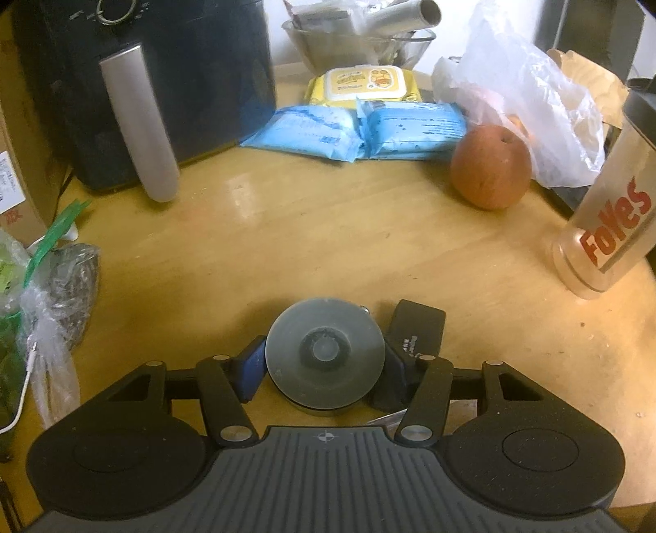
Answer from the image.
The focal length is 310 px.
If you measured straight from the spot at pixel 165,380 to the spot at pixel 113,158 with a ruler, what would you get in cm? Answer: 26.1 cm
For this photo, is the spot at pixel 563,301 or the spot at pixel 342,92 closer to the camera? Answer: The spot at pixel 563,301
Which is nearer to us in this shot, the spot at pixel 327,274 or the spot at pixel 165,380? Answer: The spot at pixel 165,380
how far away is the spot at pixel 113,158 from the camera in this shot
[cm] Answer: 23.0 cm
Depth reading at the spot at pixel 305,101 in cm? Answer: 33.1 cm
What is the distance between the camera and the spot at pixel 224,149 in cm? Answer: 29.8 cm
What's the length of the vector from the spot at pixel 342,92 to the spot at pixel 563,301 in cm? Answer: 31.4 cm
